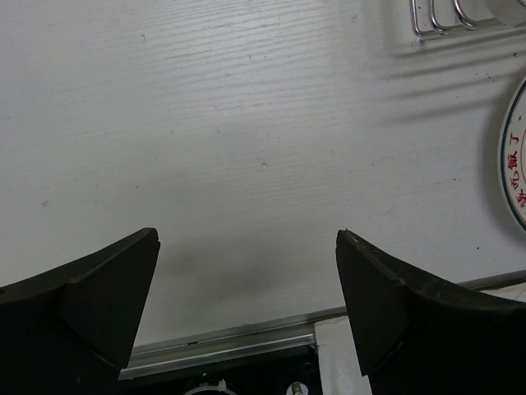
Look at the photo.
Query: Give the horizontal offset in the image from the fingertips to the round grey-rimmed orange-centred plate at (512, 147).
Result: My estimate is 8.1 inches to the right.
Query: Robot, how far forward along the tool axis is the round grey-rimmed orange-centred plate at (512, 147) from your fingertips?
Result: 4.3 inches forward.
